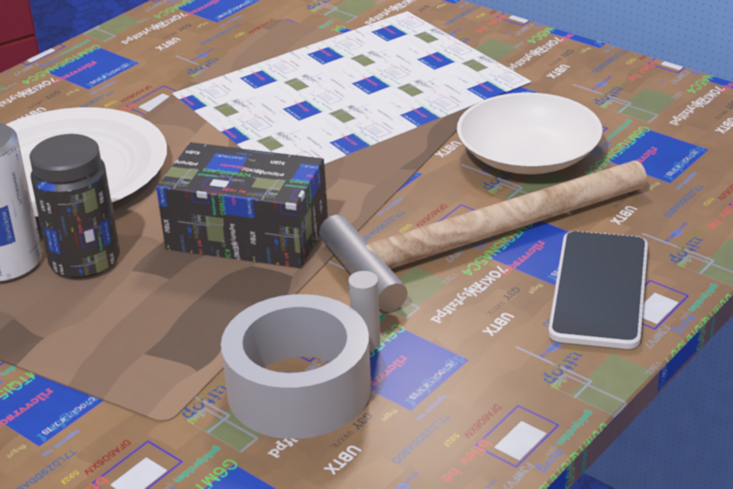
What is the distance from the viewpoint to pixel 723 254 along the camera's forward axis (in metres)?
1.145

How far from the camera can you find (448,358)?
104.8cm

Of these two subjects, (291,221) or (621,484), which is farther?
(621,484)

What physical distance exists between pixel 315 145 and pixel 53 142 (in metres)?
0.281

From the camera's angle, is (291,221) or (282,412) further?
(291,221)

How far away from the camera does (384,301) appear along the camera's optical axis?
3.567 ft

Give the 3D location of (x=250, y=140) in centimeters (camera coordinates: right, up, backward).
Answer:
(-11.1, 9.9, -132.1)

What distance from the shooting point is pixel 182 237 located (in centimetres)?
116.4

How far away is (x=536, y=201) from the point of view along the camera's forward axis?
1.174m

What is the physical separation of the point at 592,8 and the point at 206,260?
67.8cm

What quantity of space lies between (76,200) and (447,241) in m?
0.303

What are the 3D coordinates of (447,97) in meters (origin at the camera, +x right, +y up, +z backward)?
(0.080, 0.146, -1.376)

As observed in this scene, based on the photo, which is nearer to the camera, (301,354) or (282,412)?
(282,412)

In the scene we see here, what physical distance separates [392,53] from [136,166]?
1.077 feet

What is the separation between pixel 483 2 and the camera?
1730 millimetres

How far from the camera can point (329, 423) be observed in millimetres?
982

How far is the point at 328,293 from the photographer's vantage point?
112.2 centimetres
